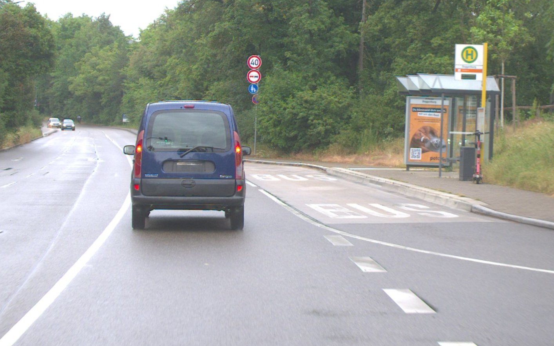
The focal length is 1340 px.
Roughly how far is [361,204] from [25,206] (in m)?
6.29

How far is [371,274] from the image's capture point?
1365cm

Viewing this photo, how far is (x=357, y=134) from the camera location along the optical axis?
51.9m

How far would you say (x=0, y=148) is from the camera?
5863 centimetres

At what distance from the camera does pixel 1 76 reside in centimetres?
6208

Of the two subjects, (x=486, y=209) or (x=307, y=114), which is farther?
(x=307, y=114)

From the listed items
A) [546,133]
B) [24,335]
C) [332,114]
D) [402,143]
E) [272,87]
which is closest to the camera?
[24,335]

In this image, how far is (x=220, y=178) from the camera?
1808 cm

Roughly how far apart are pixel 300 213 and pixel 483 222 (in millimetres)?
3477

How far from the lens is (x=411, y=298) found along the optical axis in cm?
1173

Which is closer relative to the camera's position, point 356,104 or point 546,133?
point 546,133

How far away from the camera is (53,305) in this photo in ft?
36.5

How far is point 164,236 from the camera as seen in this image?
1799cm

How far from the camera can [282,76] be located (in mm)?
55624

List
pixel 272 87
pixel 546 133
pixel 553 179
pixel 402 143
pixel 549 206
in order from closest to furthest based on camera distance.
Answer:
1. pixel 549 206
2. pixel 553 179
3. pixel 546 133
4. pixel 402 143
5. pixel 272 87

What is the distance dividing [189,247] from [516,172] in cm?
1732

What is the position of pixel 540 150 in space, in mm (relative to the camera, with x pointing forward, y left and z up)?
(32632, -6390, 547)

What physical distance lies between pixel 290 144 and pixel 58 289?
4340cm

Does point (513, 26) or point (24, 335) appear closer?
point (24, 335)

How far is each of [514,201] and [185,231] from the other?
8.01 metres

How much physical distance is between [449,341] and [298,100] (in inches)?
1804

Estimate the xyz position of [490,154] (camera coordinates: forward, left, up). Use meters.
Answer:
(34.53, -5.48, 0.48)

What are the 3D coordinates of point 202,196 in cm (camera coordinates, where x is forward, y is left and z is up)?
(1808, 101, -32)
